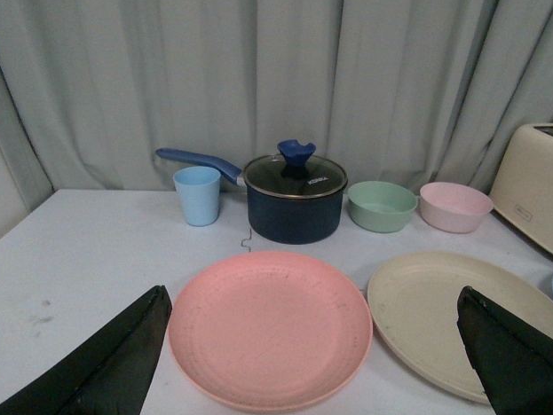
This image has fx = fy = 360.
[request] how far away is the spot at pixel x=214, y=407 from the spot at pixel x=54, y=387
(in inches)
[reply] 12.4 in
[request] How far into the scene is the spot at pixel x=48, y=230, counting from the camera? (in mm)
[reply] 590 mm
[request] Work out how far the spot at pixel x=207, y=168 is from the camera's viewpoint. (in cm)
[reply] 61.7 cm
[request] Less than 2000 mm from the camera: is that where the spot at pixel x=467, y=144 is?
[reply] Yes
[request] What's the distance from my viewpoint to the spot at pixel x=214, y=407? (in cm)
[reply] 33.3 cm
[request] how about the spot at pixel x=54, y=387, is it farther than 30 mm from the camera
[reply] Yes
